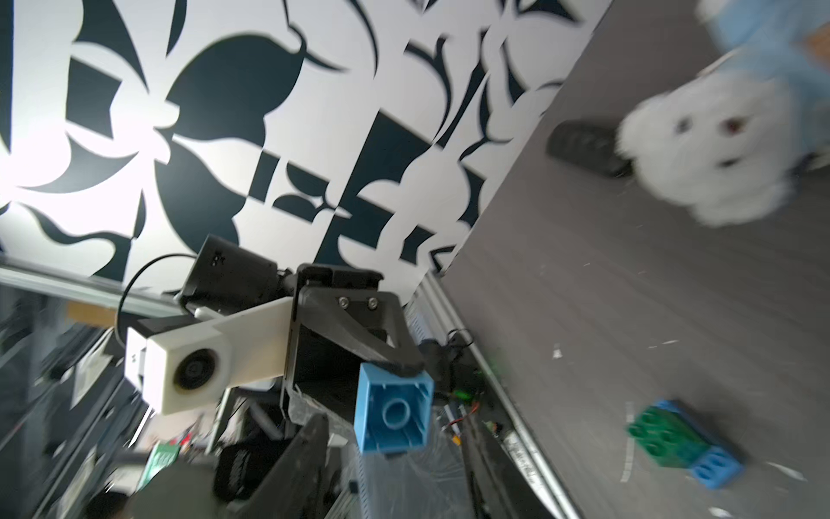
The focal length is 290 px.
**Question:** If you cut the photo in half but wanted to keep the blue brick at (716, 467), which half would you throw away, right or left?
**Answer:** left

**Question:** Which half of the photo should I crop off to keep the blue brick at (716, 467), right or left?
**Answer:** left

**Question:** After a vertical cut through the gripper's center, which piece, right or left, should I keep to get rid of the green lego brick at (667, 438)?
**Answer:** left

